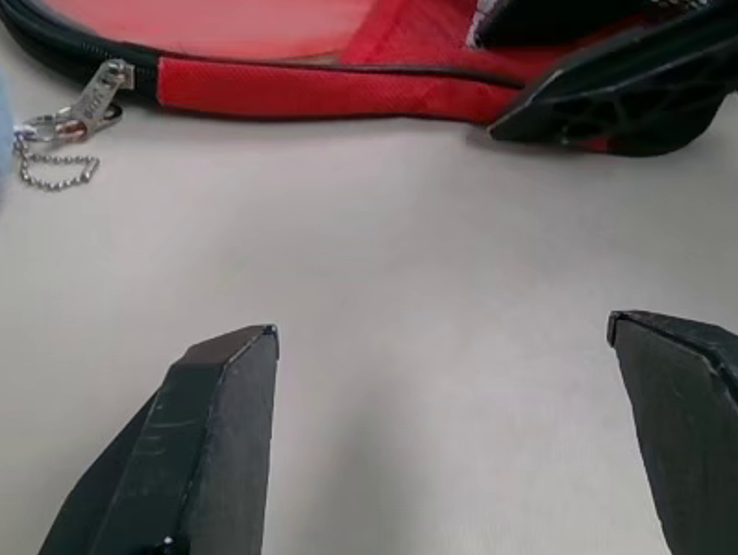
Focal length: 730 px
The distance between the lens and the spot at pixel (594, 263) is 19 centimeters.
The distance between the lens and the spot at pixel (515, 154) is 21 centimeters.
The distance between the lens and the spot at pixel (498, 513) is 15 centimeters.
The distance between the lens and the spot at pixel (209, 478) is 7 centimeters.
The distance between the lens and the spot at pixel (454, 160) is 21 centimeters.
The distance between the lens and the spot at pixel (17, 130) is 21 centimeters.
